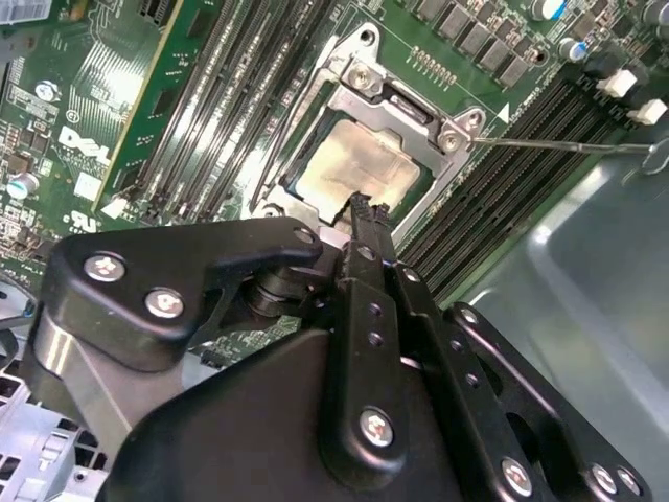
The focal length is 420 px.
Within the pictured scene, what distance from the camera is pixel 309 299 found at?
0.114 m

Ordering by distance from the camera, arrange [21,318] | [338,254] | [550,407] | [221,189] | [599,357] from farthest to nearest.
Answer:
[21,318]
[221,189]
[599,357]
[338,254]
[550,407]

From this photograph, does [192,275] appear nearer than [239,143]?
Yes

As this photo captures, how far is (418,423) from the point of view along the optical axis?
7.6cm

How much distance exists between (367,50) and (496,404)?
0.130 meters

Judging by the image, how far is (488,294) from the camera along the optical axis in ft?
0.699

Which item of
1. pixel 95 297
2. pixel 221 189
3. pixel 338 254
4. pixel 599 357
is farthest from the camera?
pixel 221 189

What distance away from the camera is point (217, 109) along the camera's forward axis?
163 mm

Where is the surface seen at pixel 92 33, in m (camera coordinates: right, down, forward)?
(-0.087, -0.078, 0.149)

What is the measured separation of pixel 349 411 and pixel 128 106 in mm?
154

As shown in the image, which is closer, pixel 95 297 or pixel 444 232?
pixel 95 297

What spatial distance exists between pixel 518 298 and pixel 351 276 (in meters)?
0.123

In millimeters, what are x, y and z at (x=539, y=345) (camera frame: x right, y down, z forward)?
(88, 41, 174)

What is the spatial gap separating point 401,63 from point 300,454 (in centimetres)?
14.5

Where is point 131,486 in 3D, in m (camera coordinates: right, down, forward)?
(-0.024, 0.028, 0.048)

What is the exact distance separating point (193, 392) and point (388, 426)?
0.030 m

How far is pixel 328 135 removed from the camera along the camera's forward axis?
0.547 ft

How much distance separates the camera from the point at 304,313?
114 mm

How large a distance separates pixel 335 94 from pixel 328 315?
95 mm

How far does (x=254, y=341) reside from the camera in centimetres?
23.8

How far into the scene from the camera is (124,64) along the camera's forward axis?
0.155 m

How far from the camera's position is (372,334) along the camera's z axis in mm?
85
